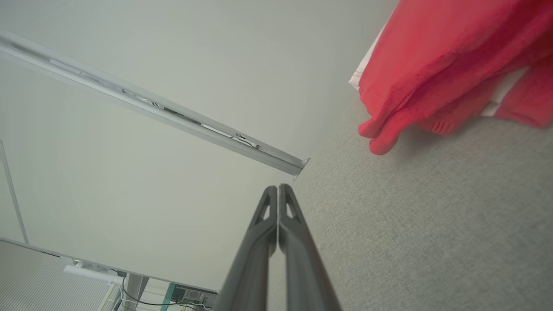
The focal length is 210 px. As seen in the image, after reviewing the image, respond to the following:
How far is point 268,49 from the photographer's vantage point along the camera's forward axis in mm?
578

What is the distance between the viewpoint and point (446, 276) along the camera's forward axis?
0.129m

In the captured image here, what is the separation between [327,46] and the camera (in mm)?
575

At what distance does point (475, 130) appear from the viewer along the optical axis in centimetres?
14.5

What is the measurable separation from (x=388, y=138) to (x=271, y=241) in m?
0.142

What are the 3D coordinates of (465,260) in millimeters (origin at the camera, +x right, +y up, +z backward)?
(115, -53, -124)

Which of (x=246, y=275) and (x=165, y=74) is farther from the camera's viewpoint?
(x=165, y=74)

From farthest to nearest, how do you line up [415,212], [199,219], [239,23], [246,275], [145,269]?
1. [145,269]
2. [199,219]
3. [239,23]
4. [415,212]
5. [246,275]

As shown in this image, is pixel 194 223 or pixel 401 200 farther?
pixel 194 223

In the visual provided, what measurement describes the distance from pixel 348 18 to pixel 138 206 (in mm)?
978

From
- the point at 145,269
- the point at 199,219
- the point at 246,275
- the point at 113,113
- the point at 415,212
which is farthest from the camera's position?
the point at 145,269

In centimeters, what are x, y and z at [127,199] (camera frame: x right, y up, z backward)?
(-59.6, -11.0, -84.7)

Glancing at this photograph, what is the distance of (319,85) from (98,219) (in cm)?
104.8

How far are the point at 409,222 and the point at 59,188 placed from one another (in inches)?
45.54

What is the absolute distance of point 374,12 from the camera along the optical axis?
0.530 m

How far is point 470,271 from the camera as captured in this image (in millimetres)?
120

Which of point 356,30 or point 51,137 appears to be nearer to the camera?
point 356,30

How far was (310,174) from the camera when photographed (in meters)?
0.379

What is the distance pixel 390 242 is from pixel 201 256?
3.416 ft

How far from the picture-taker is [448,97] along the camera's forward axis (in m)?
0.138

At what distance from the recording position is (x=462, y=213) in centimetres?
13.5

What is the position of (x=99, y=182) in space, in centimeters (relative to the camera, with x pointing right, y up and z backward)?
(-67.5, -4.0, -80.2)

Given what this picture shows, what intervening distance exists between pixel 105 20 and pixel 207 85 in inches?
11.71
